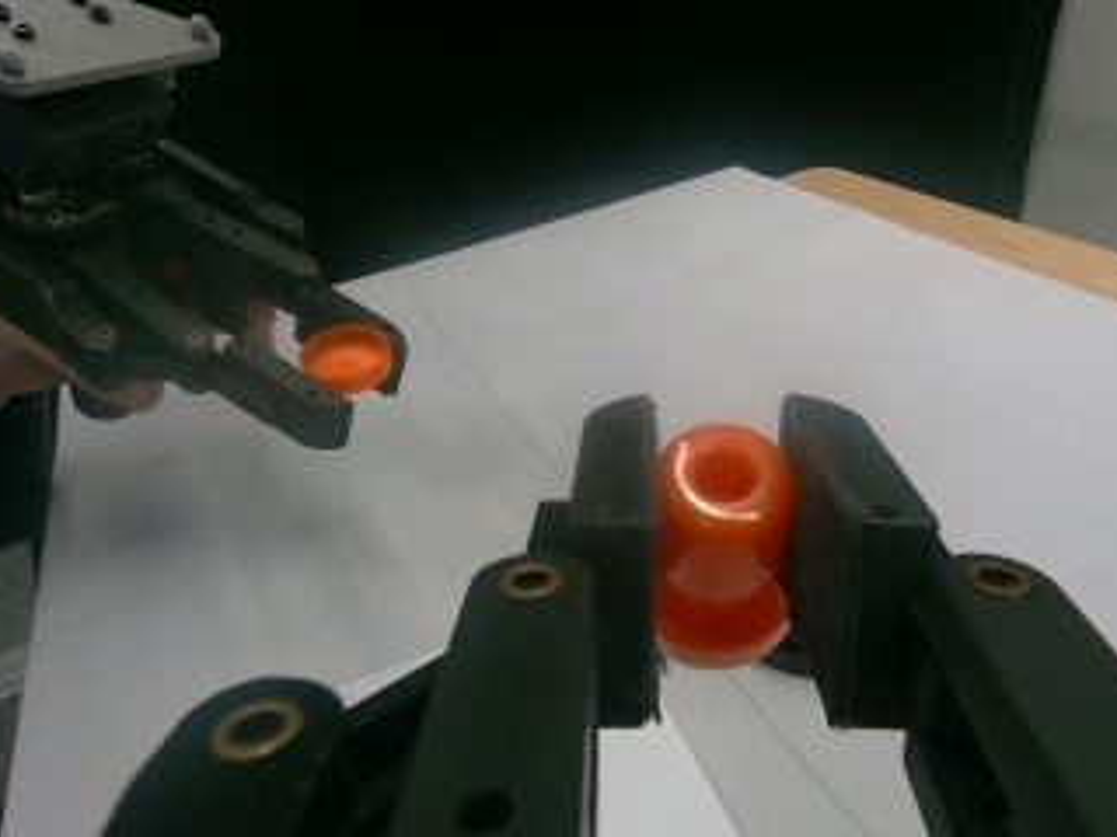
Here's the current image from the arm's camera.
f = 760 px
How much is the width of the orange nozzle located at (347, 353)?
I'd estimate 2.6 cm.
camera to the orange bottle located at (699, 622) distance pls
Maybe 9.4 cm.
